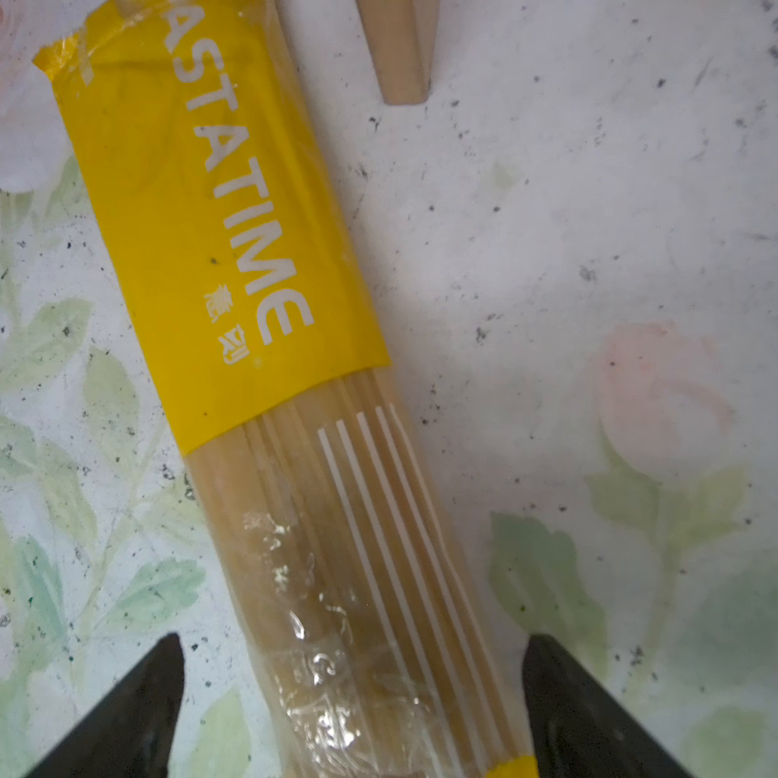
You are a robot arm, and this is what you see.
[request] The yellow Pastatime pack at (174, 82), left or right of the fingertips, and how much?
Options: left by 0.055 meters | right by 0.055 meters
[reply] left by 0.055 meters
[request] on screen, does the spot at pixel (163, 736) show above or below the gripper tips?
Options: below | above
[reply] below
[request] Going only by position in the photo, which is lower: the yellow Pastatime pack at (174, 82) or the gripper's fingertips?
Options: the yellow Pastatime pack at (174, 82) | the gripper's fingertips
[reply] the gripper's fingertips
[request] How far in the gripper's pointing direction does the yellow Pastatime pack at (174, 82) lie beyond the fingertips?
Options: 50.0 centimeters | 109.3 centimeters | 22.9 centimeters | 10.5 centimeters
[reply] 10.5 centimeters
